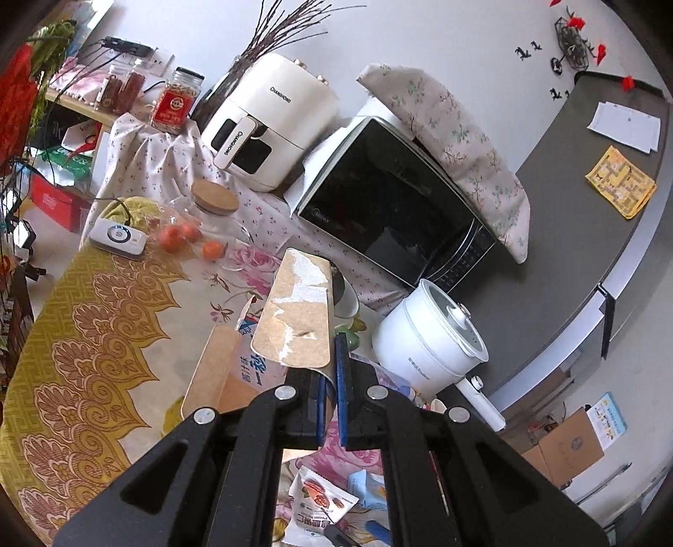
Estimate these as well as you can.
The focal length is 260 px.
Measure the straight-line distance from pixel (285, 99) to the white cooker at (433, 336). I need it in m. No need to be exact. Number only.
0.54
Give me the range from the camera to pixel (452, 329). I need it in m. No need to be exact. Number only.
0.42
